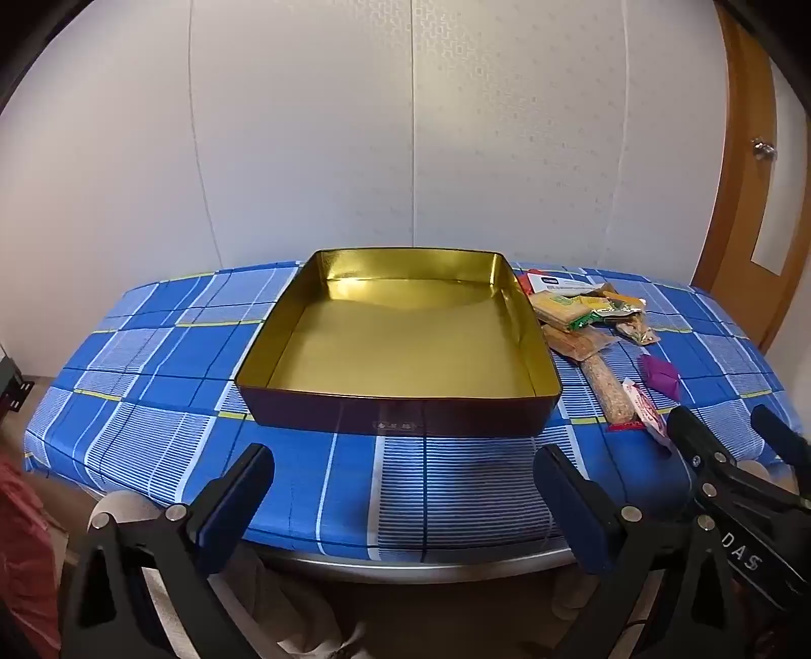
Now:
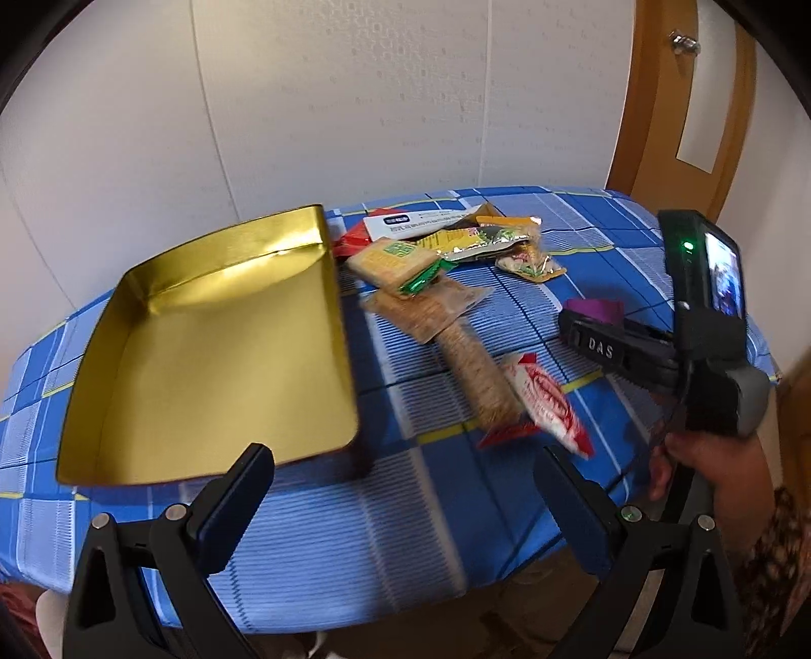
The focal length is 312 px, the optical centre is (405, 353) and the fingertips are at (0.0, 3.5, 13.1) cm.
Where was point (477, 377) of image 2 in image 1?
[611, 388]
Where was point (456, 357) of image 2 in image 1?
[597, 375]
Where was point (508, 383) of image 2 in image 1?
[628, 395]
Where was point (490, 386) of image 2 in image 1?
[619, 394]
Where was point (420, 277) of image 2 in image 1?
[579, 320]
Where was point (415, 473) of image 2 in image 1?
[569, 439]
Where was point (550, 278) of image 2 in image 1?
[648, 343]
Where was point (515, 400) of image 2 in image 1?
[633, 405]
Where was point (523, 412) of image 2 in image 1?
[636, 414]
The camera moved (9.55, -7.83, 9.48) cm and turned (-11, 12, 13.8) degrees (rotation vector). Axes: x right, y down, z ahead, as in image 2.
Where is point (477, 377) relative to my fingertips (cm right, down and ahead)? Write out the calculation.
Same point in image 1: (611, 388)
Lens distortion: large, but it mostly cancels out here
Corrected for the turn = (611, 388) rotated by (11, -12, -13.8) degrees = (525, 290)
Parallax in y = 290 - 377 = -87 px
Pixels from centre = 290 - 353 = -63 px
Depth = (focal length * move down - pixels from centre * move ahead) / parallax = (312 * (-7.83) - (-63) * 9.48) / (-87) = (-2442.96 - (-597.24)) / (-87) = -1845.72 / (-87) = 21.2 cm
Right of the camera: about 5.0 cm
Down from the camera: about 1.7 cm
Offset = (right, down, depth) - fingertips = (5.0, 1.7, 21.2) - (0.0, 3.5, 13.1) = (5.0, -1.8, 8.1) cm
Between the fingers? no
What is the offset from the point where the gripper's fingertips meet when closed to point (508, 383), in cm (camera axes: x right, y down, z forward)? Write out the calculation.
Same point in image 1: (628, 395)
Lens distortion: large, but it mostly cancels out here
Corrected for the turn = (628, 395) rotated by (11, -12, -13.8) degrees = (539, 293)
Parallax in y = 293 - 383 = -90 px
Pixels from centre = 293 - 353 = -60 px
Depth = (focal length * move down - pixels from centre * move ahead) / parallax = (312 * (-7.83) - (-60) * 9.48) / (-90) = (-2442.96 - (-568.8)) / (-90) = -1874.16 / (-90) = 20.8 cm
Right of the camera: about 7.2 cm
Down from the camera: about 2.1 cm
Offset = (right, down, depth) - fingertips = (7.2, 2.1, 20.8) - (0.0, 3.5, 13.1) = (7.2, -1.4, 7.7) cm
Between the fingers? no
